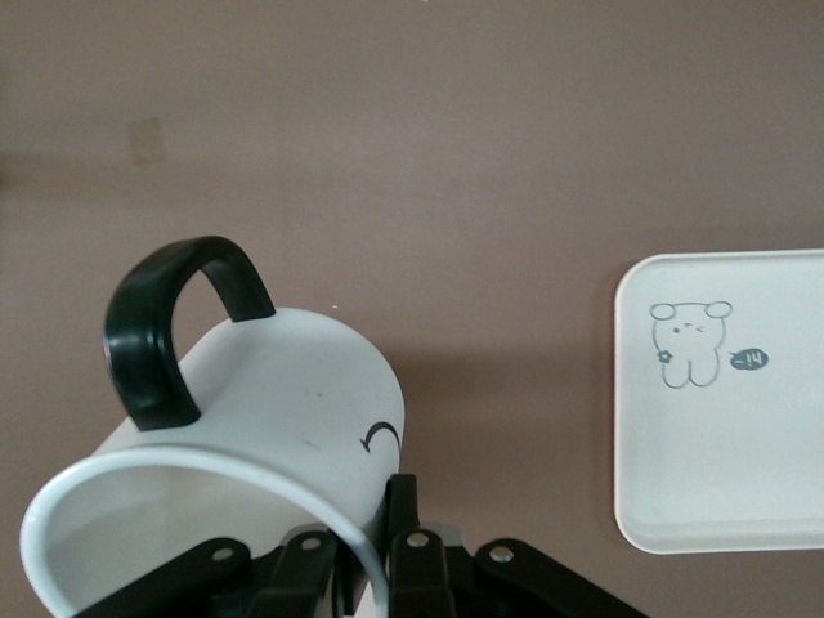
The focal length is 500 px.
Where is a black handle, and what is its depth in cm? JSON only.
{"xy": [142, 357], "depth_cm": 10.7}
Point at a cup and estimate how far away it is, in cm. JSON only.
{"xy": [262, 437], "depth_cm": 11.7}
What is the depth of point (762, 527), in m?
0.370
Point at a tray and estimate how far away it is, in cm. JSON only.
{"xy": [719, 331], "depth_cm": 35.8}
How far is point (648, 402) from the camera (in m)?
0.361
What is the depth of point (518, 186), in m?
0.350
